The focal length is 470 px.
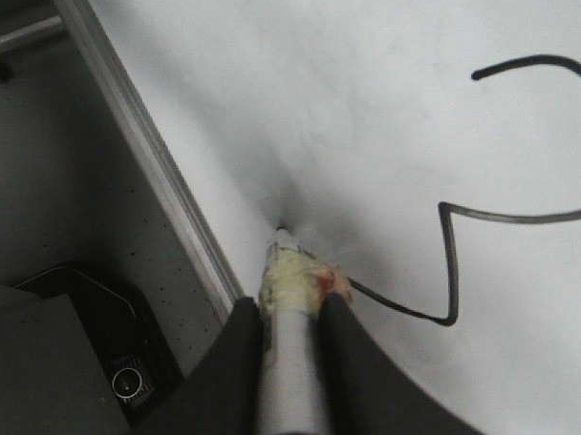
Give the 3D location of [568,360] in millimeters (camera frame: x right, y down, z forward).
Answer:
(91, 47, 155)

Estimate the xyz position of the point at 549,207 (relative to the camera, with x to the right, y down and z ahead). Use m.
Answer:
(0.080, -0.003, 0.146)

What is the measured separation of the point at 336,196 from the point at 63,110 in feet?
3.76

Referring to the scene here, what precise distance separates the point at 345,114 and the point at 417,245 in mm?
55

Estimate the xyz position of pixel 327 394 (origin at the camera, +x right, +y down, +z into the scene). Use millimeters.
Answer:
(7, 32, 86)

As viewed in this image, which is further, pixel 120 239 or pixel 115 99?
pixel 120 239

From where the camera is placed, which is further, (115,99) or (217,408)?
(115,99)

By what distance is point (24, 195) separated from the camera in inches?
43.38

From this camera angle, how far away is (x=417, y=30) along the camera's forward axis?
0.15m

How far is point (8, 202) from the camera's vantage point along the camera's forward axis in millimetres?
1090

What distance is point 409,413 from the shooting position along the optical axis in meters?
0.07

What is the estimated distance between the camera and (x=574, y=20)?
0.13 metres

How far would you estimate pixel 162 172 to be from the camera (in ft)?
0.75

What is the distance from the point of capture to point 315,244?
7.67 inches

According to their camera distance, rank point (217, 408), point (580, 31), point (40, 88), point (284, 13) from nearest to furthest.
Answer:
point (217, 408)
point (580, 31)
point (284, 13)
point (40, 88)

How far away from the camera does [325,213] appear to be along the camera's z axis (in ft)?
0.62

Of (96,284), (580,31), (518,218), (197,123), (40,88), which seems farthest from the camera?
(40,88)

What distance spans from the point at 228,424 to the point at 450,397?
0.14 meters

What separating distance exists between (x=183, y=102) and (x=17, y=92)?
1135 millimetres

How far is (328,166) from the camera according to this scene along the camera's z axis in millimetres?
183

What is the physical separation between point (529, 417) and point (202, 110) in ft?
0.58

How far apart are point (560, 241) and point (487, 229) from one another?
21mm

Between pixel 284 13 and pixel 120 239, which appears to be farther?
pixel 120 239
